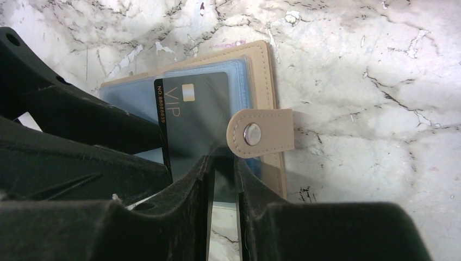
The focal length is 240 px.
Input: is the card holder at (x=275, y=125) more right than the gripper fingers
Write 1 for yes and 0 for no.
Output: 1
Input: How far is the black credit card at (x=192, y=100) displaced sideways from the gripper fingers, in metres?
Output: The left/right displacement of the black credit card at (x=192, y=100) relative to the tool tip is 0.020m to the left.
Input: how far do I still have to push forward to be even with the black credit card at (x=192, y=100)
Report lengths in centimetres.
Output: The forward offset of the black credit card at (x=192, y=100) from the gripper's fingertips along the gripper's pointing direction is 3.2cm.
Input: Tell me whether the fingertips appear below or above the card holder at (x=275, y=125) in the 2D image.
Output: The fingertips appear below the card holder at (x=275, y=125) in the 2D image.
